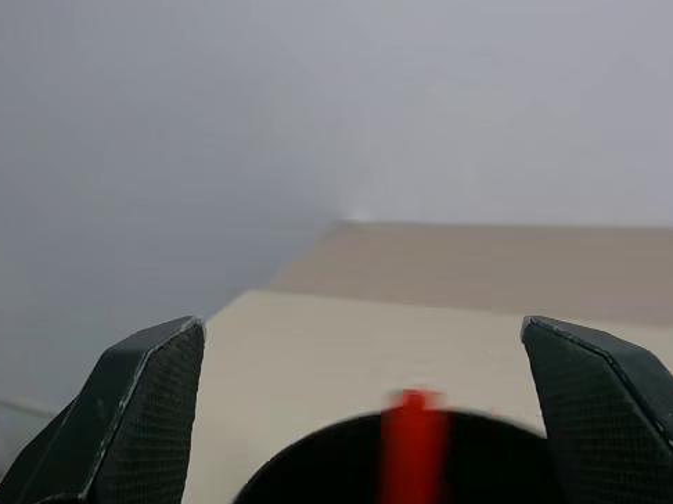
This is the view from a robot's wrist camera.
In the actual world, the surface at (445, 432) is how far from the red-capped marker located at (411, 460) (centimeters)? about 1.4 cm
which is nearer, the surface at (573, 377) or the red-capped marker located at (411, 460) the surface at (573, 377)
I want the one farther from the camera, the surface at (339, 425) or the surface at (633, 493). the surface at (339, 425)
Tell me the distance from the viewpoint to the surface at (445, 432). In centimeters, please. about 16.5 cm
